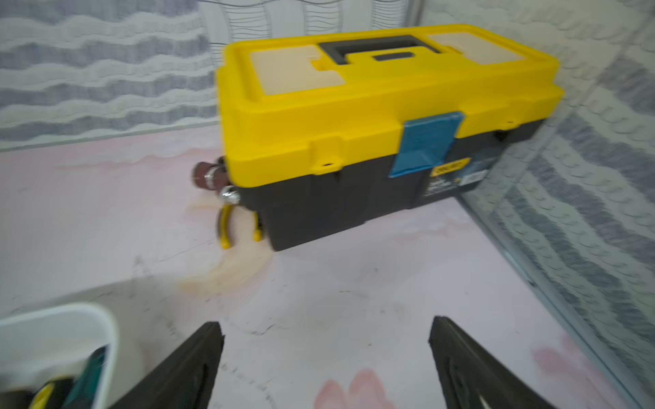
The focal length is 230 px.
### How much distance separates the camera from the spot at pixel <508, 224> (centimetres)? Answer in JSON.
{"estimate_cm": 36.5}

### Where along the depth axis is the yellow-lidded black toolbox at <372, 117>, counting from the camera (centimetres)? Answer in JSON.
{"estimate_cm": 19.0}

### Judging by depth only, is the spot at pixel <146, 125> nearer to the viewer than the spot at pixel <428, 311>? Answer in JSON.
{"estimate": false}

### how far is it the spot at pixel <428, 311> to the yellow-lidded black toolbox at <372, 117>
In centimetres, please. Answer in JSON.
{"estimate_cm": 20.5}

